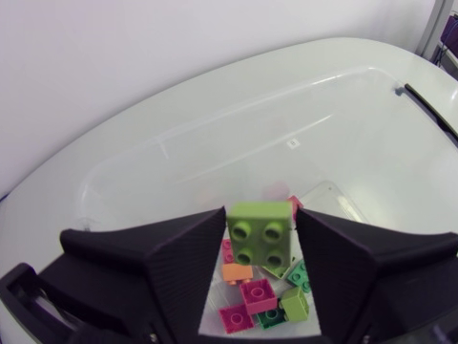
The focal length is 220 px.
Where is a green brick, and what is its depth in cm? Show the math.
Position in the image: (260, 224)
Opposite edges: (230, 235), (290, 235)
Size in pixels = 290 - 230 = 60 px
Real size ~ 2.9 cm
Distance from the camera = focal length * real size / size in pixels = 220 * 2.9 / 60 = 10.6 cm
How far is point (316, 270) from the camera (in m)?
0.076
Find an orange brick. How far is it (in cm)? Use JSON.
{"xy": [236, 272], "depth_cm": 20.9}
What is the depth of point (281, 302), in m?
0.184
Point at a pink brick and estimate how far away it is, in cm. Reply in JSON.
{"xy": [257, 291], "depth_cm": 19.1}
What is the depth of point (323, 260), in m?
0.069
